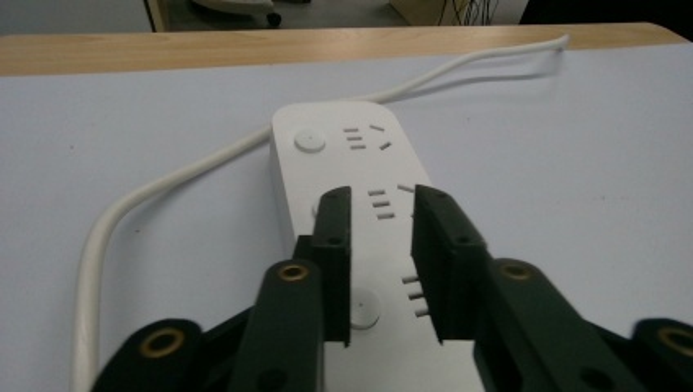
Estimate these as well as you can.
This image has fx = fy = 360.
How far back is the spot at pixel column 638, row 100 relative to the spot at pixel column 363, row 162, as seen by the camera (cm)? 14.6cm
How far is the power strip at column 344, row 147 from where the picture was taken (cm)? 17.1cm
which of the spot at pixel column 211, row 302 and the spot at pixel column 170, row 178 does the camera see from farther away the spot at pixel column 170, row 178
